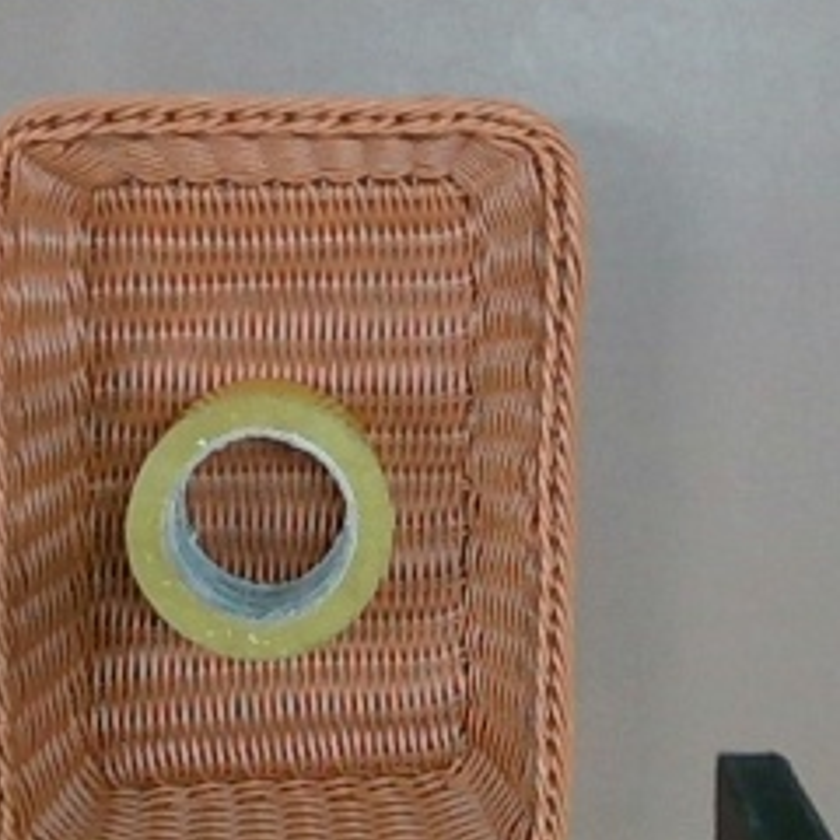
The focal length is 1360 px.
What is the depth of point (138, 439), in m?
0.607
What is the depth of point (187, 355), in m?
0.604
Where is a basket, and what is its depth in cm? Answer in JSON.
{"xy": [379, 257], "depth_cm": 60.3}
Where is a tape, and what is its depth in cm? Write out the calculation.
Pixel: (239, 617)
Opposite edges: (165, 620), (358, 427)
Apparent size = sqrt((358 - 165)^2 + (620 - 427)^2) = 273 px
Real size: about 11.5 cm
Distance from the camera = focal length * real size / apparent size = 1360 * 11.5 / 273 = 57.3 cm
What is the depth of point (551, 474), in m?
0.559
